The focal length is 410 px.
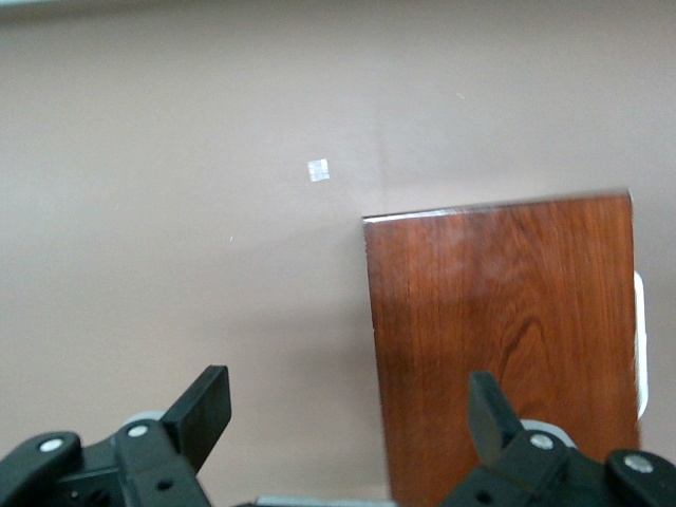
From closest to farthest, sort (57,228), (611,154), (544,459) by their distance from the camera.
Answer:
(544,459), (611,154), (57,228)

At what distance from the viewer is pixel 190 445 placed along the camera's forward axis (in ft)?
0.389

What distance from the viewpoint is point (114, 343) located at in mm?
636

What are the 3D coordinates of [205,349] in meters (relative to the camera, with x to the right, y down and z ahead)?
(-0.209, 0.140, 0.630)

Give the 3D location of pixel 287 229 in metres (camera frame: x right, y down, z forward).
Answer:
(-0.079, -0.042, 0.608)

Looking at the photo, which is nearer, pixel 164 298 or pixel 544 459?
pixel 544 459

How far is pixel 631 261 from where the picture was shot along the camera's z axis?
388mm

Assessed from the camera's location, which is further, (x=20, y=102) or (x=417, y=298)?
(x=20, y=102)

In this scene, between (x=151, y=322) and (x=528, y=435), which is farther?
(x=151, y=322)

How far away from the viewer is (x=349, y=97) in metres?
0.587

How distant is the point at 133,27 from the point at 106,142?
0.170 m

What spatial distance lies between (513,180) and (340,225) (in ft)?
0.847

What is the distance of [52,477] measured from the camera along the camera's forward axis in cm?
9.1

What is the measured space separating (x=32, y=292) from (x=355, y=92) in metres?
0.584

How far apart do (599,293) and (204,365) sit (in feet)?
1.760

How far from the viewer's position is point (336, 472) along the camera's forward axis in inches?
25.11

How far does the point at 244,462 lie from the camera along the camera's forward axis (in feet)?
2.111

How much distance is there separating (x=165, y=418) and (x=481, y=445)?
0.306ft

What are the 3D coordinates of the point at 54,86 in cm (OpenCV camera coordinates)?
(-42.8, -25.7, 60.5)

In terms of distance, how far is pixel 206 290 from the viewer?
0.621 metres

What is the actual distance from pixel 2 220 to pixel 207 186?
32.9cm

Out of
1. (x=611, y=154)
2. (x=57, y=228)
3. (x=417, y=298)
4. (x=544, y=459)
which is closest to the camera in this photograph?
(x=544, y=459)

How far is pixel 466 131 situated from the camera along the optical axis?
584 mm
